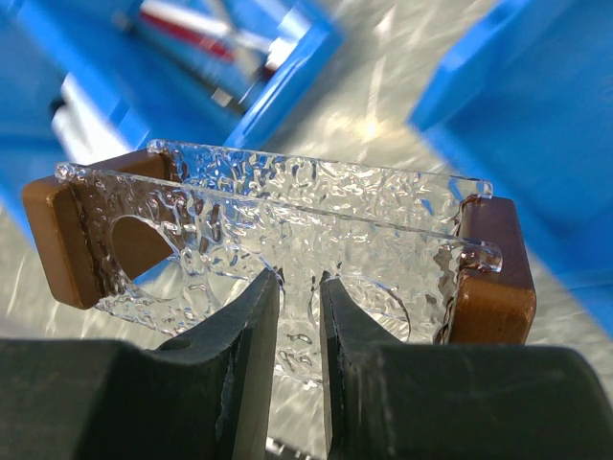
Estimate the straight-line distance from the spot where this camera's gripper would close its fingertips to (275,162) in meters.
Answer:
0.076

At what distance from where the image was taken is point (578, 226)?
276mm

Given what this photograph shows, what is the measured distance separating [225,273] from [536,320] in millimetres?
264

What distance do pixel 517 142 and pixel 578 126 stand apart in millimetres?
40

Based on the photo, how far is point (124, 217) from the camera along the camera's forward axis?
160mm

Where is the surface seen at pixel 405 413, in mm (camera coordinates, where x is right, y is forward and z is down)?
(7, 30, 15)

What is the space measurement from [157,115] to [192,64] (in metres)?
0.106

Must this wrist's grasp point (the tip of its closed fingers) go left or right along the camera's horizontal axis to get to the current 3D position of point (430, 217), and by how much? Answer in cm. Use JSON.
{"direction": "right", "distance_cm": 6.2}

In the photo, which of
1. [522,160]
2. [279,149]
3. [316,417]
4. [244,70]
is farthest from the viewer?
[316,417]

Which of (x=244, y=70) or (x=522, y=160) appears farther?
(x=244, y=70)

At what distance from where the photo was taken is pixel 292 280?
14.5cm

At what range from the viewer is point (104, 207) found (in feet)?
0.519

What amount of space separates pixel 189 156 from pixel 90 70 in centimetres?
14.5

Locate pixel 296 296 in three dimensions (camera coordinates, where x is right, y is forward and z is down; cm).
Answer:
(-0.7, 14.8, 2.7)

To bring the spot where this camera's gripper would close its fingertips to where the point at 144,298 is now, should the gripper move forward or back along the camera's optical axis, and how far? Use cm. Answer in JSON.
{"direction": "forward", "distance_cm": 2.6}

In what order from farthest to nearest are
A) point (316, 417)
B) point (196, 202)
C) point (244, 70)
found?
point (316, 417)
point (244, 70)
point (196, 202)

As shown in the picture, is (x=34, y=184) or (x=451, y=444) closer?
(x=451, y=444)

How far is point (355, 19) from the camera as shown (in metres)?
0.317

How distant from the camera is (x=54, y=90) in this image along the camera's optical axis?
400 millimetres

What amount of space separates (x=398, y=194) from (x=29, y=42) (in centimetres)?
38.6

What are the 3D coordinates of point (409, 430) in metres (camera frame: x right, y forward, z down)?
(0.007, 0.029, 0.016)

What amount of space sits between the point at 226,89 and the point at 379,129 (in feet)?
0.506

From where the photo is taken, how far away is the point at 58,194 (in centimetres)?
15.2

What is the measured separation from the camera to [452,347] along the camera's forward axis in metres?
0.033

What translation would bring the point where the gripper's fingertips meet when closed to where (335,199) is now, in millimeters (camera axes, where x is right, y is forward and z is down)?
(17, 45, -33)

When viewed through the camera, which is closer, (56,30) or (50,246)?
(50,246)

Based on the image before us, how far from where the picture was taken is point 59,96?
0.407 meters
